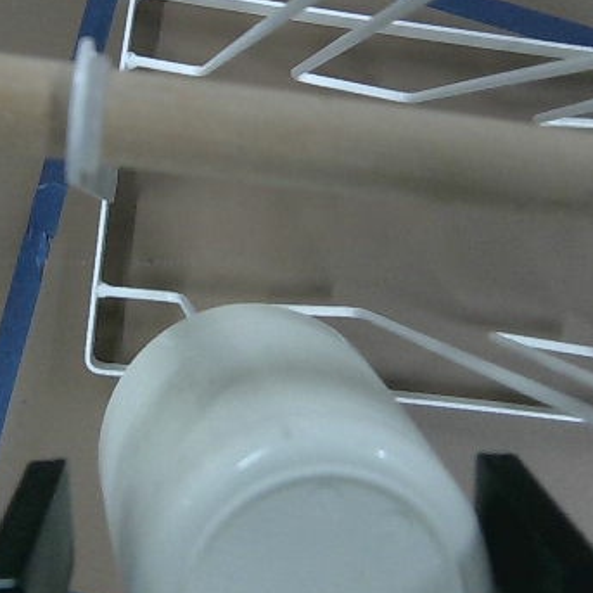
Exercise: find the lateral displacement from the fingertips to the wooden dowel at (x=398, y=146).
=> right 14 millimetres
i need the depth for the wooden dowel at (x=398, y=146)
A) 46 millimetres
B) 70 millimetres
C) 107 millimetres
=> C
